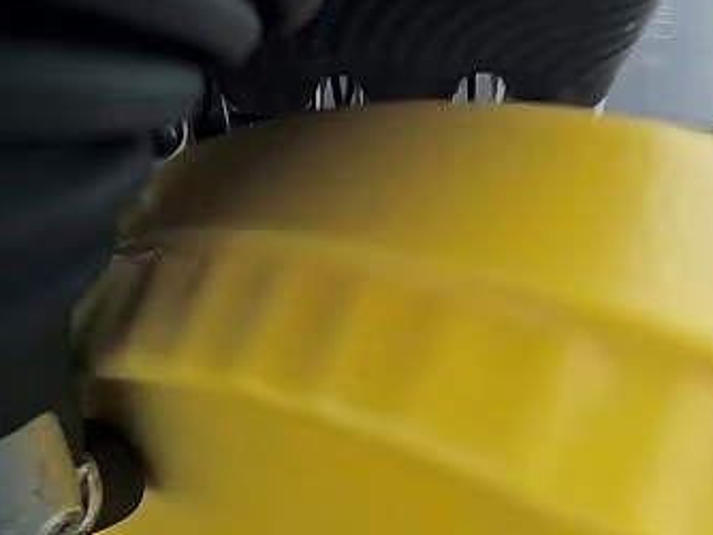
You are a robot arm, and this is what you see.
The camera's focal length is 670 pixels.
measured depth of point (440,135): 8.1 centimeters
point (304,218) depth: 7.7 centimeters
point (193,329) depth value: 7.5 centimeters
